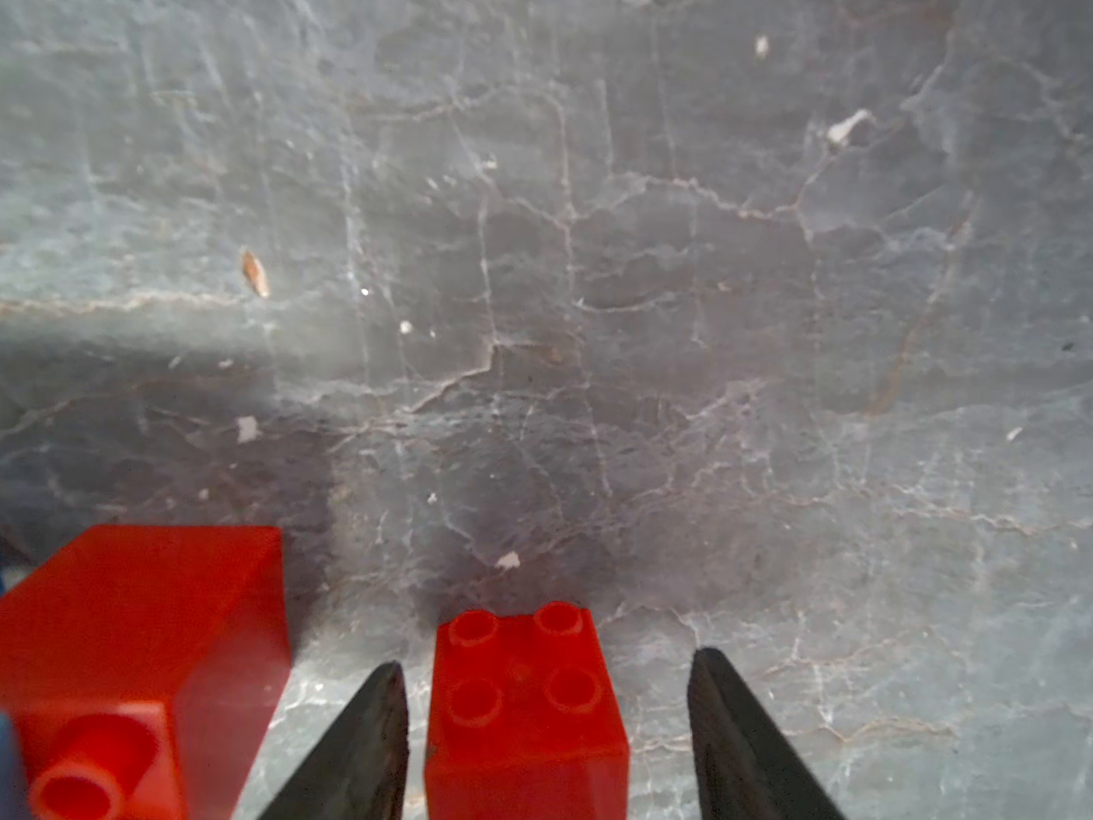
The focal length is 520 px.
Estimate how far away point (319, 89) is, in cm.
7.8
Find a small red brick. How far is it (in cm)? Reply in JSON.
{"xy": [524, 733], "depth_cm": 8.2}
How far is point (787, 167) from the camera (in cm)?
9.0
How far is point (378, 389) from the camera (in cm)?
9.2
